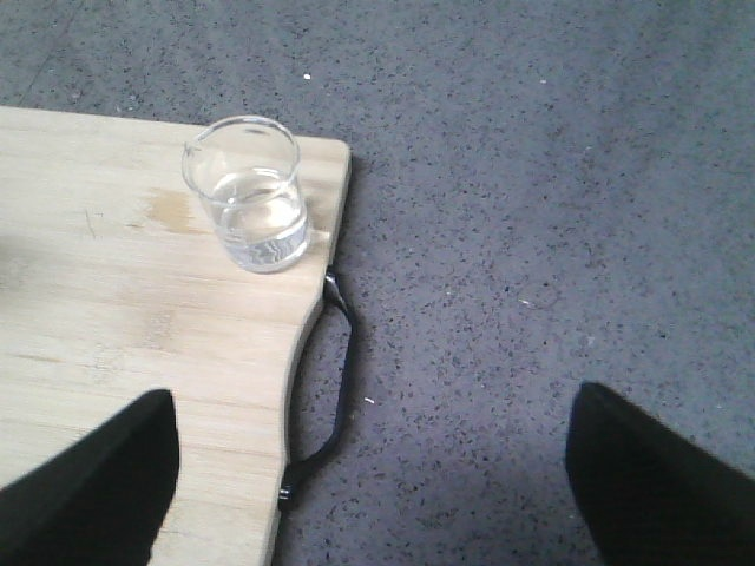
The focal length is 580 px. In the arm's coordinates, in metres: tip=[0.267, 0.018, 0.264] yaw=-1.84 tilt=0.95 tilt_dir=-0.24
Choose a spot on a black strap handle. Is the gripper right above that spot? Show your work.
Black strap handle: at (300, 471)
Where the gripper would land: (401, 544)
Gap right in the picture ≈ -0.040 m
Gap up in the picture ≈ 0.026 m
Picture right, in the arm's axes = (cos(yaw), sin(yaw)) = (cos(-1.84), sin(-1.84)) = (-0.266, -0.964)
Picture up, in the arm's axes = (-sin(yaw), cos(yaw)) = (0.964, -0.266)
Move = gap right * picture right + gap up * picture up = -0.040 * (-0.266, -0.964) + 0.026 * (0.964, -0.266) = (0.036, 0.032) m
Target = tip + move = (0.267, 0.018) + (0.036, 0.032) = (0.303, 0.050) m
Distance to move = sqrt(0.036^2 + 0.032^2) = 0.048 m
Lined up (within 0.02 m)? 0.048 >= 0.02, so no
